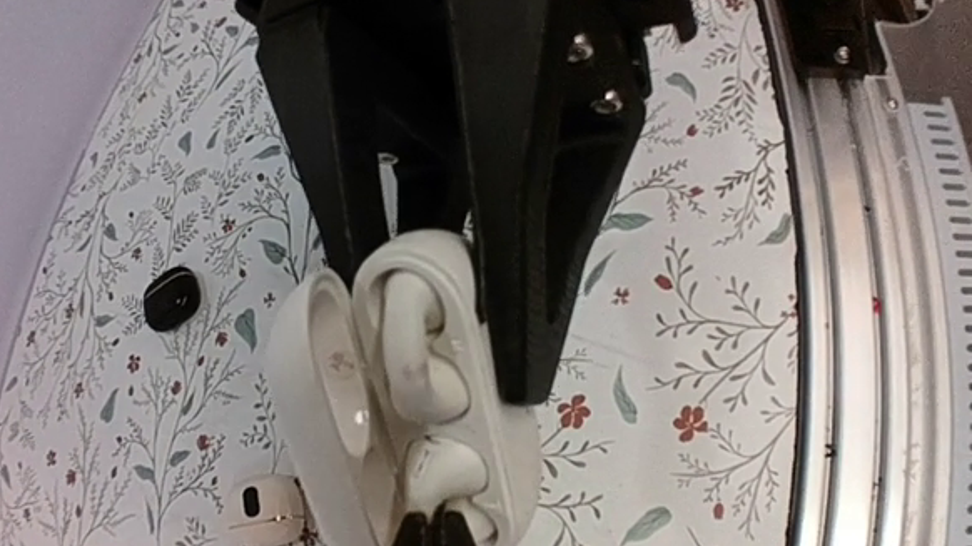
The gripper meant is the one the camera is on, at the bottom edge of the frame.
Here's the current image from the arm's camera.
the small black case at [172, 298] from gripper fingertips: 370 mm
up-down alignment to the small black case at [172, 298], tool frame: 124 mm down
